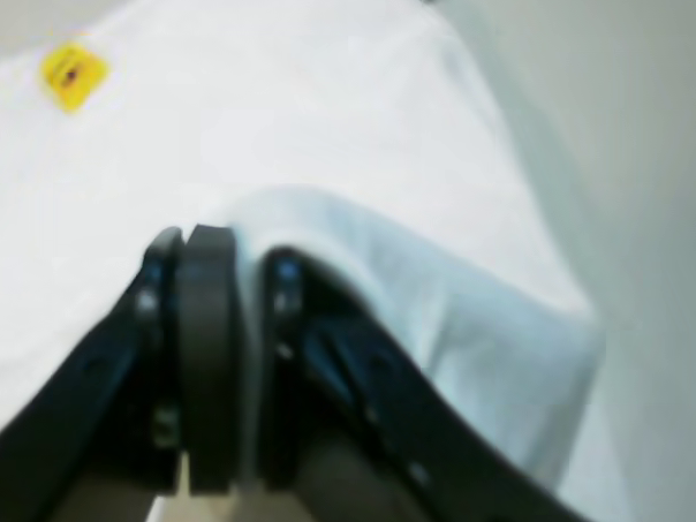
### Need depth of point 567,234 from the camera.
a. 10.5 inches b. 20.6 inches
a.

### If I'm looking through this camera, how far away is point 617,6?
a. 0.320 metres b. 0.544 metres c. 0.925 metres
a.

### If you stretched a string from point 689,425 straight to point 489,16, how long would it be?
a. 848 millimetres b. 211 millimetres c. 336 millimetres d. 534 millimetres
b.

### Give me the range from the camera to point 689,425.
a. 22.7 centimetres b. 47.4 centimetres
a.

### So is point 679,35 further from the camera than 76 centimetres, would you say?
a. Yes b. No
b.

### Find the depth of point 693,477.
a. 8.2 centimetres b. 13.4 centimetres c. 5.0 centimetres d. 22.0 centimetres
d.

